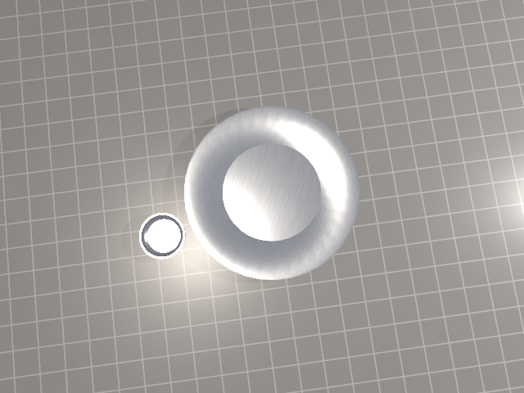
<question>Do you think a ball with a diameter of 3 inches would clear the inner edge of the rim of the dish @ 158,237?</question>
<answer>no</answer>
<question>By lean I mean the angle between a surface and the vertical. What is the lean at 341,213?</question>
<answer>81 deg</answer>
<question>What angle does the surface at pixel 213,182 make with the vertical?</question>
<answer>71 deg</answer>
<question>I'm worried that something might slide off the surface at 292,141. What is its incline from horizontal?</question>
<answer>20 deg</answer>
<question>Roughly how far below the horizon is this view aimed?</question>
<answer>83 deg</answer>
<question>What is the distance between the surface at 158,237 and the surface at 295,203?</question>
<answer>7 inches</answer>
